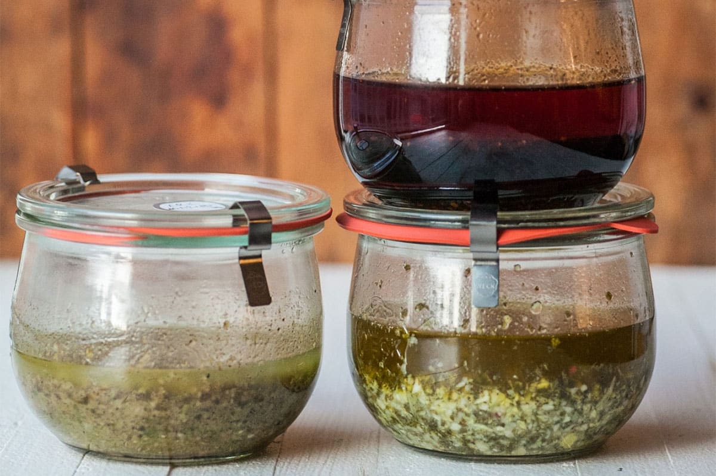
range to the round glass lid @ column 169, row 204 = 454 millimetres
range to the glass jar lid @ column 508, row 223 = 416 millimetres
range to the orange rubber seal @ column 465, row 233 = 416 millimetres
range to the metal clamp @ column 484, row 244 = 410 millimetres
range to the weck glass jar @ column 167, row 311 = 418 millimetres
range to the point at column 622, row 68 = 427 millimetres
